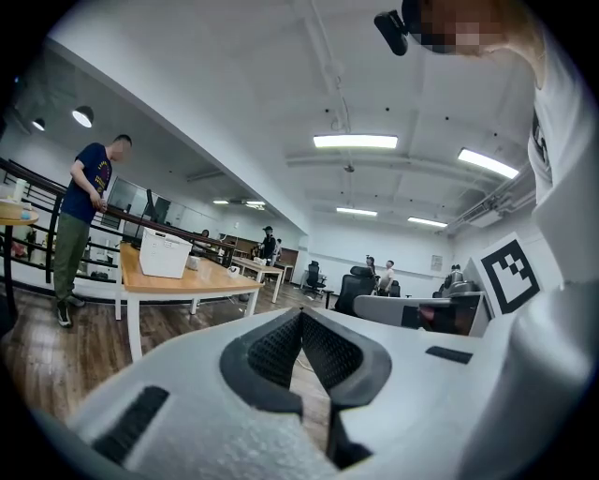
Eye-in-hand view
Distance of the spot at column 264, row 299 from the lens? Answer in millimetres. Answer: Depth: 3007 millimetres.
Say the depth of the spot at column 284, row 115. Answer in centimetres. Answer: The camera is 221.5 centimetres from the spot at column 284, row 115.
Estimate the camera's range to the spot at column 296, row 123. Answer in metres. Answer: It's 2.359 metres away.
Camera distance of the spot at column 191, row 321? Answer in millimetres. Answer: Its depth is about 1286 millimetres.
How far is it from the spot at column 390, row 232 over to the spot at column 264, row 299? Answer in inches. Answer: That's roughly 191.0 inches.
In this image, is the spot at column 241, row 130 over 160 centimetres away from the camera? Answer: yep
